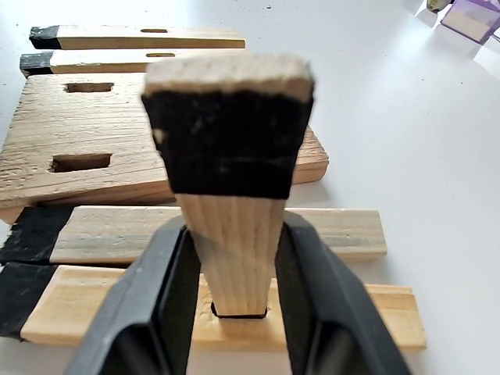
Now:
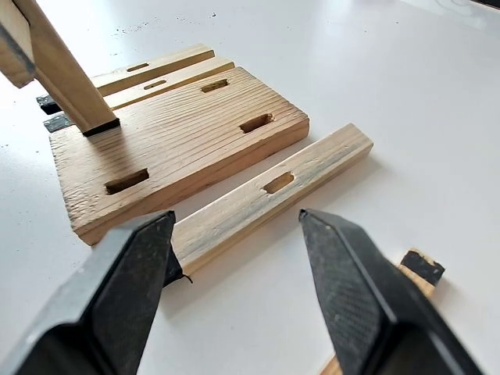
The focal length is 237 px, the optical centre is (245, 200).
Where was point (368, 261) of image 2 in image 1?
on the gripper
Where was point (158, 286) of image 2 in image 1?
on the gripper
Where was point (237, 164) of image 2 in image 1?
hidden
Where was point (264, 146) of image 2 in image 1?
hidden
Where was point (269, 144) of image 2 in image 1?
hidden
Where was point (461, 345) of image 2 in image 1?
on the gripper
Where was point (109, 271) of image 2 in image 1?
on the gripper
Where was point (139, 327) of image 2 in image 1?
on the gripper
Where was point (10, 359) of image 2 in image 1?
on the gripper
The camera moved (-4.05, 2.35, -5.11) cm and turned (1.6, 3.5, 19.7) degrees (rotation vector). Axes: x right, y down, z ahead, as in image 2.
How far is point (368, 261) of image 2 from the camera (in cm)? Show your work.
Match in image 1: it moves with the camera, so can't triangulate
Estimated depth ≈ 6.0 cm
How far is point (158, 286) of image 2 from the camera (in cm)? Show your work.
Match in image 1: it moves with the camera, so can't triangulate
Estimated depth ≈ 8.4 cm
